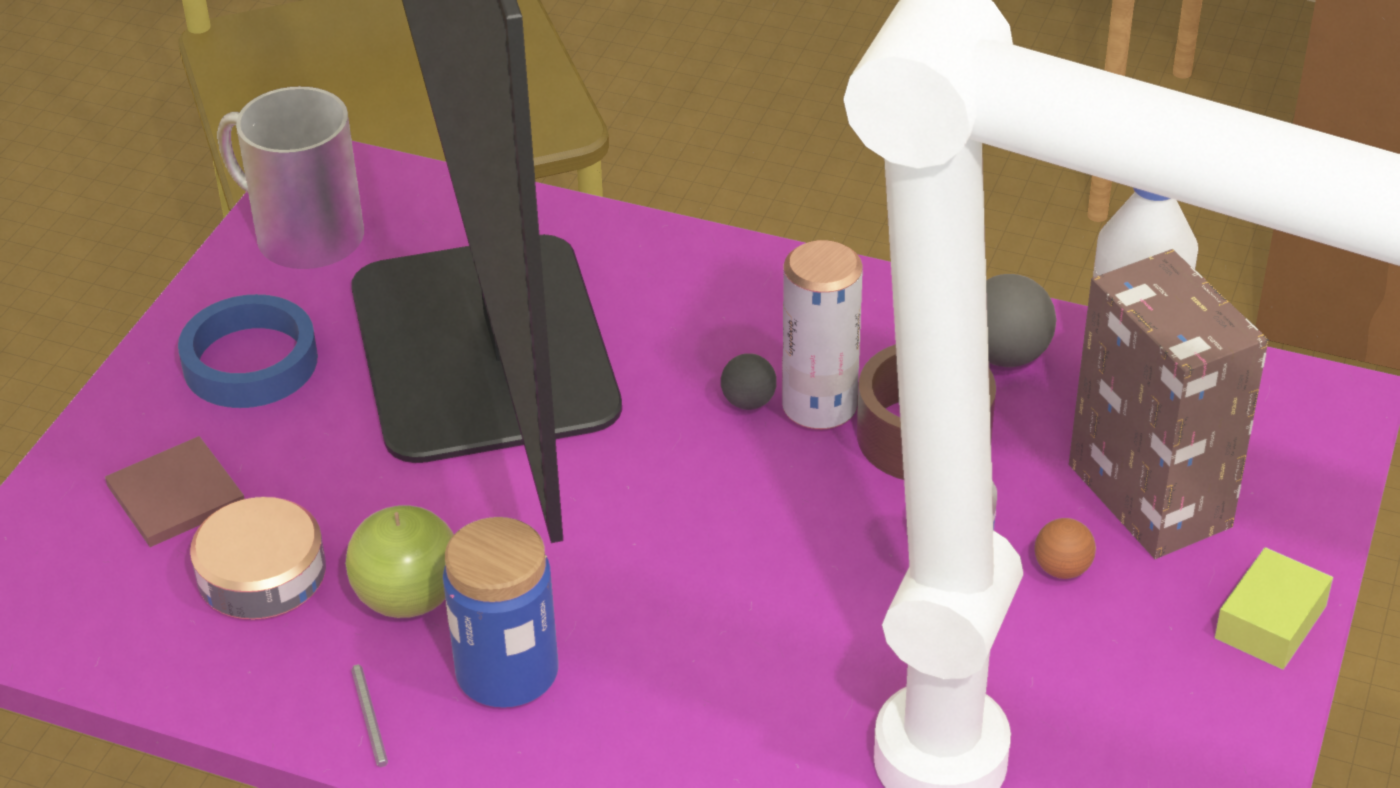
how far away is the tile at [173, 490] from the camera in this shot
In m, please. Round it. Use a full sentence.
Along the camera's viewing axis, the tile at [173, 490] is 1.6 m out.
Is it the jar at [500, 612] or the ball at [1017, 320] that's closer to the camera? Use a full sentence.
Of the jar at [500, 612] and the ball at [1017, 320], nearest the camera position is the jar.
Is the mug at [297, 183] at a shallower depth than the spot at pixel [13, 165]? (yes/no)
Yes
the spot at pixel [1020, 26] or the spot at pixel [351, 679] nearer to camera
Use a full sentence.
For the spot at pixel [1020, 26] versus the spot at pixel [351, 679], closer to the camera is the spot at pixel [351, 679].
Estimate how far from the lens the spot at pixel [814, 232] is. In m, please. Round it. Use a full sentence.
Measured from the camera, the spot at pixel [814, 232] is 3.4 m away.
Depth estimate for the spot at pixel [329, 352], please. In m, please. Round it. Use a full sentence.
In this image, the depth of the spot at pixel [329, 352] is roughly 1.8 m.
